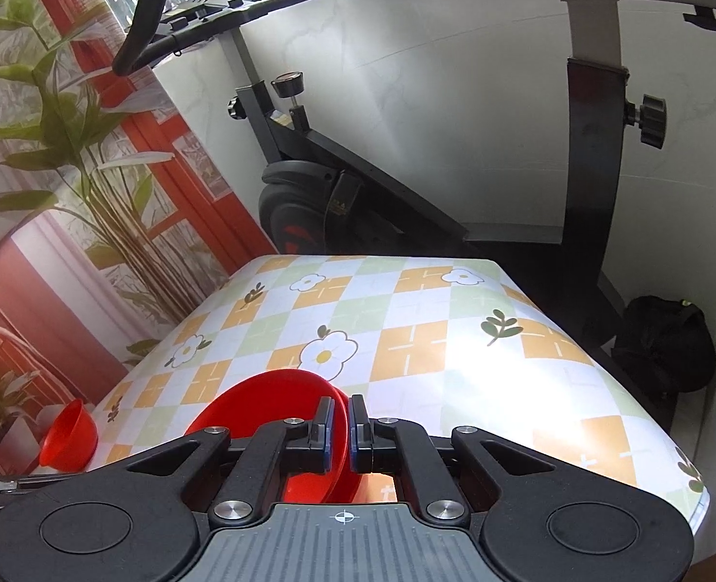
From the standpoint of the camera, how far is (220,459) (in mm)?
80

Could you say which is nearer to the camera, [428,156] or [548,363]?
[548,363]

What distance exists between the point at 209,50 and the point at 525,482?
1174mm

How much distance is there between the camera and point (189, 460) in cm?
7.0

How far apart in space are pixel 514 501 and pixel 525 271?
48.7cm

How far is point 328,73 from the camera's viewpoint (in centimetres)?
78.9

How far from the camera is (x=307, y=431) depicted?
10.0 cm

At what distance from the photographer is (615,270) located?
638 millimetres

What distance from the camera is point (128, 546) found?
1.46 inches

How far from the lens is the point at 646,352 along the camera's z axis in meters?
0.534

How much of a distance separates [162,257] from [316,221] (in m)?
0.314

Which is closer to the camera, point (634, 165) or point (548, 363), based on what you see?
point (548, 363)

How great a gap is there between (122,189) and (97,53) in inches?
11.42

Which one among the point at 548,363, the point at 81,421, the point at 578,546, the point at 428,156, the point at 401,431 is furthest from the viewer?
the point at 428,156

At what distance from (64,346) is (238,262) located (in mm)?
391

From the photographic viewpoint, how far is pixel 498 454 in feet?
0.256

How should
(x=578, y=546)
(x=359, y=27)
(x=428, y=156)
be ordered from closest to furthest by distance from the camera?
(x=578, y=546), (x=359, y=27), (x=428, y=156)

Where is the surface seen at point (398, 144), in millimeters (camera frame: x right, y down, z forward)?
(100, -361, 836)

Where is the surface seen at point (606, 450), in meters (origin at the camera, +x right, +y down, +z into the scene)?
(0.130, 0.079, 0.141)

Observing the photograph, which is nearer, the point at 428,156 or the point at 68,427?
the point at 68,427

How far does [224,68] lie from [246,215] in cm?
57.7

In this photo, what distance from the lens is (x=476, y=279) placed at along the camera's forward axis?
338 mm

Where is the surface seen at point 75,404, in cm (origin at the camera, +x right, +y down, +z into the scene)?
(-39.3, 15.0, 37.1)
